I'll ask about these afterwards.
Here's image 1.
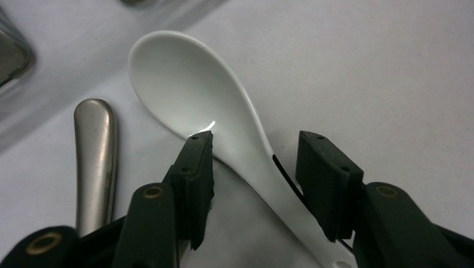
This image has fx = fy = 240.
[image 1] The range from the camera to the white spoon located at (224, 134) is 9.3cm.
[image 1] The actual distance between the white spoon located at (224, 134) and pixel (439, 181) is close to 10.4cm.
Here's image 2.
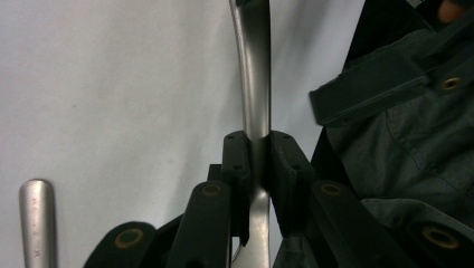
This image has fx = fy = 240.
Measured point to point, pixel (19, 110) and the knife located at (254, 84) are 11.7cm apart.
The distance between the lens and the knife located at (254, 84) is 8.5cm.
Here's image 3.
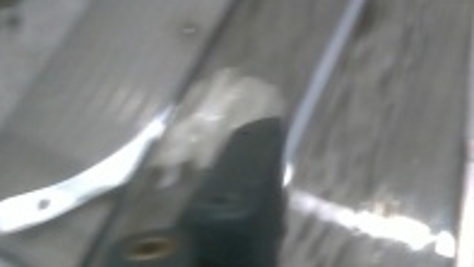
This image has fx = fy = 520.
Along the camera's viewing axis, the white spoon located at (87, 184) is 25.1cm out.
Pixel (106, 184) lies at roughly 24.7cm from the camera.
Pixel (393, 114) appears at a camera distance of 20.7cm.
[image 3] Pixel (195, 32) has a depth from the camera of 27.6cm.
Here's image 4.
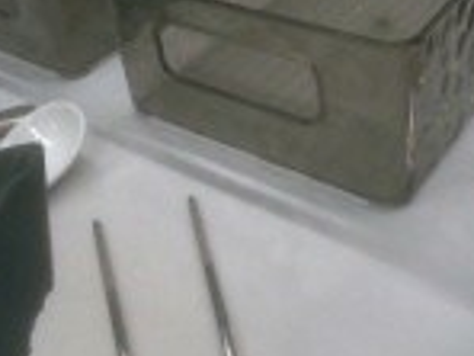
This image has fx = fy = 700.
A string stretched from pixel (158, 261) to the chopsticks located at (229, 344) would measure 5.0cm.
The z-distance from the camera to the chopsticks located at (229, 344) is 23.9cm.
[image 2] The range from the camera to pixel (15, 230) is 12.2cm.
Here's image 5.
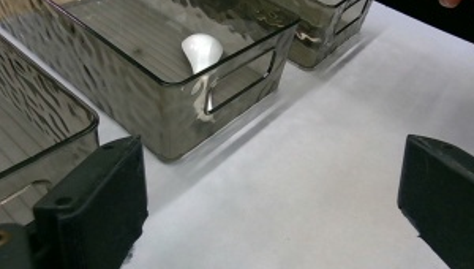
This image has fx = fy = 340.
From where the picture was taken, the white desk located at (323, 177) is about 27.3cm away.
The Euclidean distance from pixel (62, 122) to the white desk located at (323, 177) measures 19.1cm.
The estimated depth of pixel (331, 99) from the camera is 34.7cm.
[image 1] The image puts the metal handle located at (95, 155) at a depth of 10.5cm.
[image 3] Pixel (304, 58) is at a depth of 22.3cm.
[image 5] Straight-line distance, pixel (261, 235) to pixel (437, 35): 43.5cm.
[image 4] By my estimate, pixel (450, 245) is 26.3cm from the camera.
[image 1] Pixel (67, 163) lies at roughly 10.8cm from the camera.
